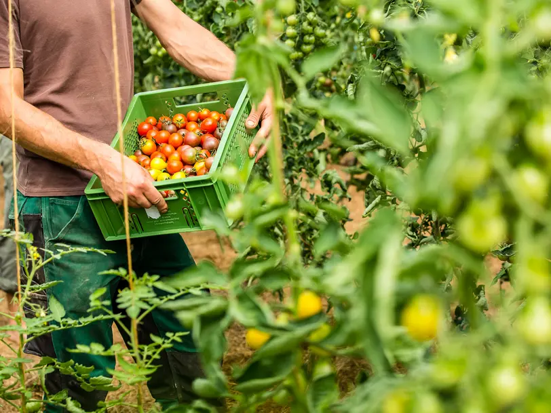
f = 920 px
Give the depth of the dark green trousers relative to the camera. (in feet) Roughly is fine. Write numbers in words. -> Eight feet.
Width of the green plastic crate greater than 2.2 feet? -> No.
